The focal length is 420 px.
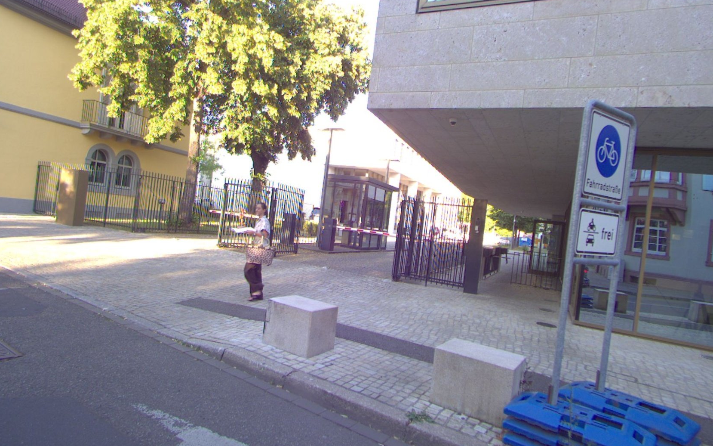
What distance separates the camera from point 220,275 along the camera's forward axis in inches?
349

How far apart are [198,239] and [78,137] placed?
322 inches

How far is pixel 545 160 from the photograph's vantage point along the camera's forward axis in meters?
8.94

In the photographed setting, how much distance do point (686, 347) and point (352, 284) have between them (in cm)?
587

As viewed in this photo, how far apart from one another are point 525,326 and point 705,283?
1644 cm

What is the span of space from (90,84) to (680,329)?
62.7 feet

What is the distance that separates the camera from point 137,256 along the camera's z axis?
33.4 ft

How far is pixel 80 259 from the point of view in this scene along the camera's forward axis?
906 centimetres

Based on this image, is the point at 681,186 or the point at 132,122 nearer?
the point at 681,186

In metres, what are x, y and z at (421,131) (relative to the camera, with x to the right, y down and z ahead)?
(1.15, -1.56, 7.59)

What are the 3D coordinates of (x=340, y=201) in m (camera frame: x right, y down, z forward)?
(-1.45, -1.86, 38.42)

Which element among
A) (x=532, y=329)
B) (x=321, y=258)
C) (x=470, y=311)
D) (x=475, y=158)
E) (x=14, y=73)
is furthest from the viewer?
(x=14, y=73)

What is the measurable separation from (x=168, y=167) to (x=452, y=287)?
19.0 m

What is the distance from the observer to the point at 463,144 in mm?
8316

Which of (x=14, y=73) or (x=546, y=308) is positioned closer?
(x=546, y=308)

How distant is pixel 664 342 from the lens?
6750 mm

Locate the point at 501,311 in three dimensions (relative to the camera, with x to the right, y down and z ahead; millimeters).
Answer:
(2677, 1578, 7961)

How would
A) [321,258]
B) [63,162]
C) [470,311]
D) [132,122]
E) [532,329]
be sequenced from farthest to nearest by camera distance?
1. [132,122]
2. [63,162]
3. [321,258]
4. [470,311]
5. [532,329]

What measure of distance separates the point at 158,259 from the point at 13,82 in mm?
12171

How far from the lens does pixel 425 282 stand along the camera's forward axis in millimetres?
11069

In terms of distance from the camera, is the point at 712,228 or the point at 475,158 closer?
the point at 475,158

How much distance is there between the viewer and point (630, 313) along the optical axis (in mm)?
11101

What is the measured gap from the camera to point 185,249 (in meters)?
12.3
